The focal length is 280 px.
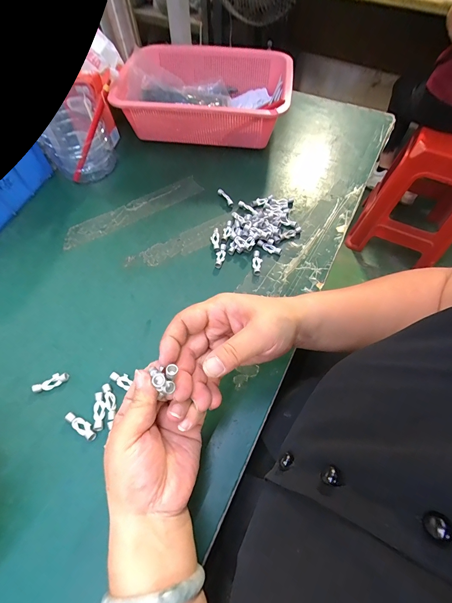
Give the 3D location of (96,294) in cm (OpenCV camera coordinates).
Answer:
(-17.0, -0.9, 37.0)

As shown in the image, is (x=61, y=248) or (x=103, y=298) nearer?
(x=103, y=298)

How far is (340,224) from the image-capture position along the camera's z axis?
1.415ft

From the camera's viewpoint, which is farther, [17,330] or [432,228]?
[432,228]

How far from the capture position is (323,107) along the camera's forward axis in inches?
22.72

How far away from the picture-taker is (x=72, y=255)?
1.319 feet

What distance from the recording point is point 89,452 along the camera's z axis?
280 millimetres

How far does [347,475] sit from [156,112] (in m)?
0.531

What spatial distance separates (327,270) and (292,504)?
0.959 ft

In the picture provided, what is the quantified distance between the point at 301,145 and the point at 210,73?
24.4cm

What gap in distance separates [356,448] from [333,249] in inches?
11.95

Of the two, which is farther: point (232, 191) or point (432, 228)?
point (432, 228)

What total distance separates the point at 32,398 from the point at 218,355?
232mm

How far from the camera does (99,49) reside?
0.446 metres

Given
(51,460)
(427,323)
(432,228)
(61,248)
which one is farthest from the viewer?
(432,228)

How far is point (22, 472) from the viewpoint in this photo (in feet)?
0.893

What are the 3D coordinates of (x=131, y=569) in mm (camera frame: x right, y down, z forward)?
(-61, 172, 181)

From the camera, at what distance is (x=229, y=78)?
1.850 feet

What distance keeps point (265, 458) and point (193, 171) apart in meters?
0.441

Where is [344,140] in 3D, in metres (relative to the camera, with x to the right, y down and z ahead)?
(0.222, -0.303, 0.529)

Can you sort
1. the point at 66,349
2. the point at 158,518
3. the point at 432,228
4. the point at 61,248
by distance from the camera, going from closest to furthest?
the point at 158,518, the point at 66,349, the point at 61,248, the point at 432,228

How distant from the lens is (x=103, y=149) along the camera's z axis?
0.492 meters

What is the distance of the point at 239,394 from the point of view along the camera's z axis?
30.7cm
